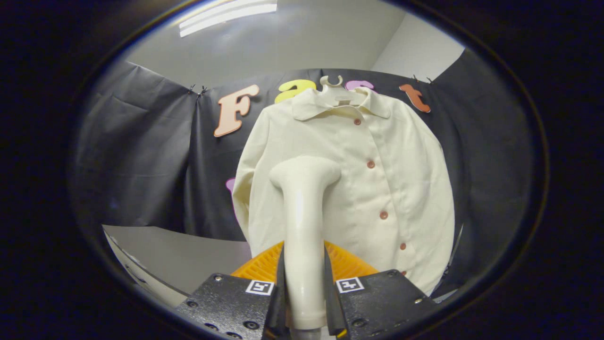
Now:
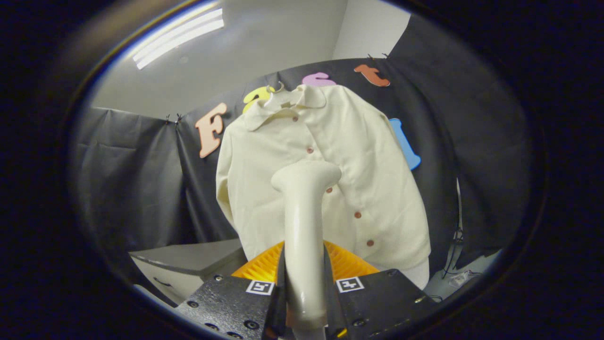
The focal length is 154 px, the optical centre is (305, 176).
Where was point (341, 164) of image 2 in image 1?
[400, 189]
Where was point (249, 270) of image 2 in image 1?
on the gripper
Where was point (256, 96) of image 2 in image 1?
[294, 87]
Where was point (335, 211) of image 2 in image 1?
[385, 241]
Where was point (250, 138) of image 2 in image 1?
[297, 129]
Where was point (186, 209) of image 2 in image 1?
[181, 190]
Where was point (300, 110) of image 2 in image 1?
[364, 114]
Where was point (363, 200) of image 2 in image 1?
[410, 231]
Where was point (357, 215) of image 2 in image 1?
[403, 247]
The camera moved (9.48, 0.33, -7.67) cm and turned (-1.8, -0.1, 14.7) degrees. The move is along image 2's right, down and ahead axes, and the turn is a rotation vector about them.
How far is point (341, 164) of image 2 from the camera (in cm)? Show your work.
Same point in image 1: (400, 189)
Lens distortion: too large to triangulate
Depth ~ 31.6 cm
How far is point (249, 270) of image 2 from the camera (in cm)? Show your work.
Same point in image 1: it moves with the camera, so can't triangulate
Depth ~ 8.6 cm
